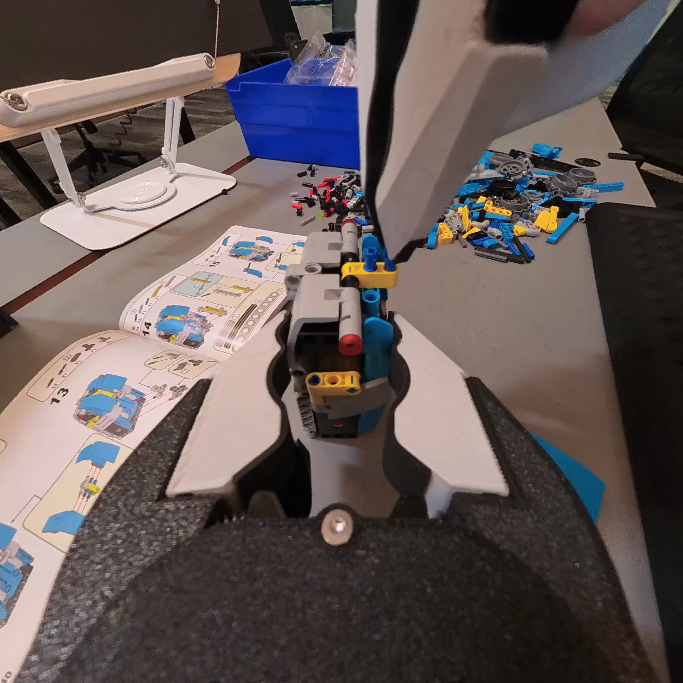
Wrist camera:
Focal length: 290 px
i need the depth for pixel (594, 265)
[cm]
28.2 centimeters
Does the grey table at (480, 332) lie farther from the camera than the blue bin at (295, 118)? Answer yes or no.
No
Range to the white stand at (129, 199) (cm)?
39.4 centimeters
